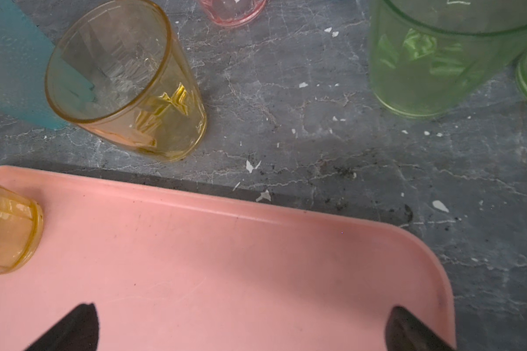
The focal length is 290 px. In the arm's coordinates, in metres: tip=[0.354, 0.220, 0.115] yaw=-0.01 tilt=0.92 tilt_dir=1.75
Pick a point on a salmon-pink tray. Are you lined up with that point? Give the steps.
Salmon-pink tray: at (243, 296)
Where the gripper would land if lowered straight down: (277, 305)
Error right in the picture ~ -0.022 m
Error up in the picture ~ 0.005 m
Picture right, in the arm's axes = (cos(yaw), sin(yaw)) = (cos(-0.01), sin(-0.01)) = (1.000, -0.010)
Picture up, in the arm's axes = (-sin(yaw), cos(yaw)) = (0.010, 1.000)
Move = error right * picture right + error up * picture up = -0.022 * (1.000, -0.010) + 0.005 * (0.010, 1.000) = (-0.022, 0.005) m
Goal = tip + move = (0.354, 0.220) + (-0.022, 0.005) = (0.332, 0.225) m
Distance to move = sqrt((-0.022)**2 + 0.005**2) = 0.023 m
Lined up (within 0.02 m)? 0.023 >= 0.02, so no
